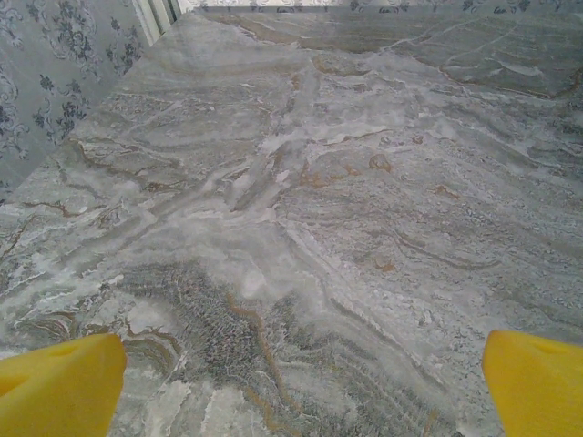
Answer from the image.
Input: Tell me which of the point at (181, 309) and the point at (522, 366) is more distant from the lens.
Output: the point at (181, 309)
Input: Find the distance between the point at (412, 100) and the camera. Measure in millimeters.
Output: about 262 mm
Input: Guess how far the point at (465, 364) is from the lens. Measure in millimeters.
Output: about 146 mm
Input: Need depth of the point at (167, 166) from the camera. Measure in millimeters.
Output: about 240 mm
